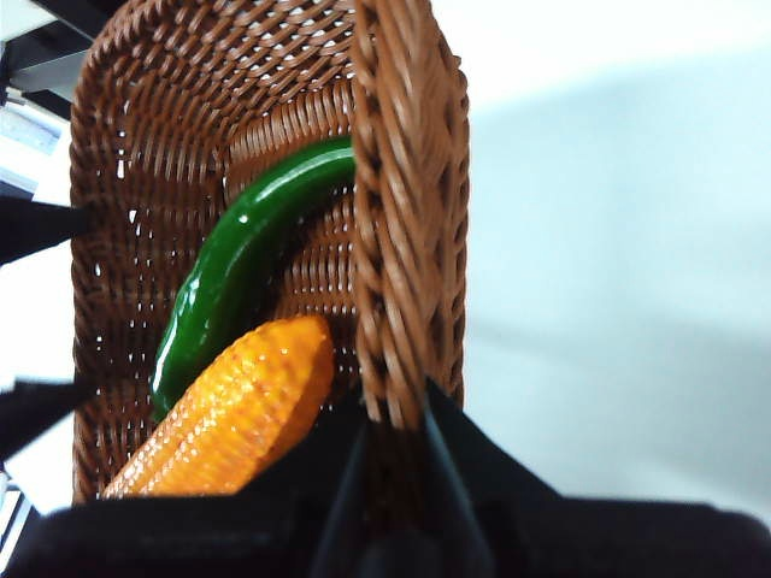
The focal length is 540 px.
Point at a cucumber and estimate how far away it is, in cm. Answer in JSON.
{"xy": [235, 271], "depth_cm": 20.7}
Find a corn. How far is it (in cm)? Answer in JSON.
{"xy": [235, 416], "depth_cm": 16.2}
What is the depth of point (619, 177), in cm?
30.3
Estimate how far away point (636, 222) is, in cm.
29.0
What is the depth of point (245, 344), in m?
0.172
